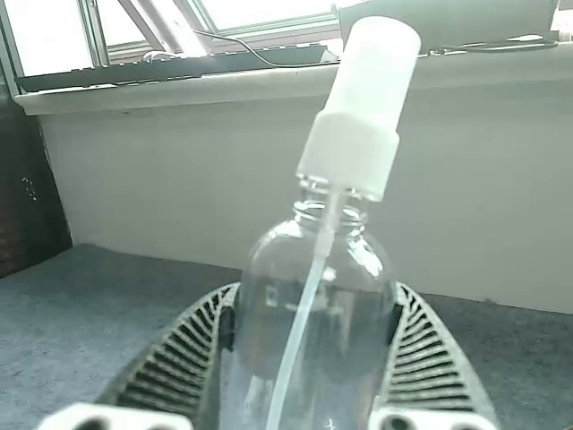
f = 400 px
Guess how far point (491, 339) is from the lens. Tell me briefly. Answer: In this image, the depth of point (491, 339) is roughly 39.3 centimeters.
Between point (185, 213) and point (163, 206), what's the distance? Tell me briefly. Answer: The segment joining point (185, 213) and point (163, 206) has a length of 4.2 centimeters.
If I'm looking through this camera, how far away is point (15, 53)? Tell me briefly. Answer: In this image, the depth of point (15, 53) is roughly 59.8 centimeters.
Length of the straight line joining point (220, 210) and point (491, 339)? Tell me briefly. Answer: A string stretched from point (220, 210) to point (491, 339) would measure 36.9 centimeters.
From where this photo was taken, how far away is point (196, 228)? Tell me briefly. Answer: Looking through the camera, point (196, 228) is about 60.3 centimeters away.
